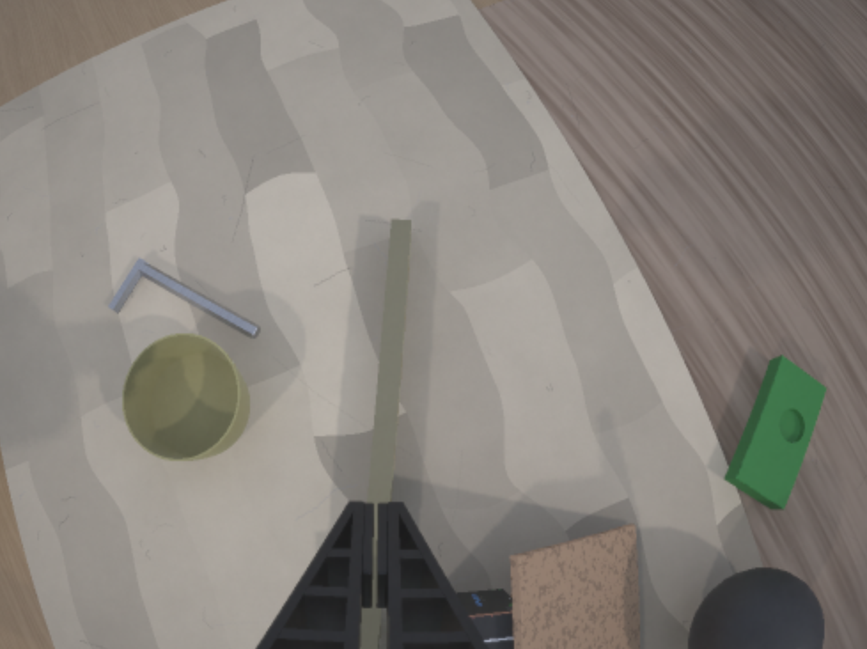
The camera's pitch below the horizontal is 73°.
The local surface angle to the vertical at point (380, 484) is 89°.
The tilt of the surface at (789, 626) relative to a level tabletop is 21°.
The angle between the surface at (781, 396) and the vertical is 89°.
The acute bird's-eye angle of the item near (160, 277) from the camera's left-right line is 27°.
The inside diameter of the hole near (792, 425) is 0.02 metres.
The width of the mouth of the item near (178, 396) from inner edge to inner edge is 0.06 metres.
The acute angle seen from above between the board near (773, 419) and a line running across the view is 59°.
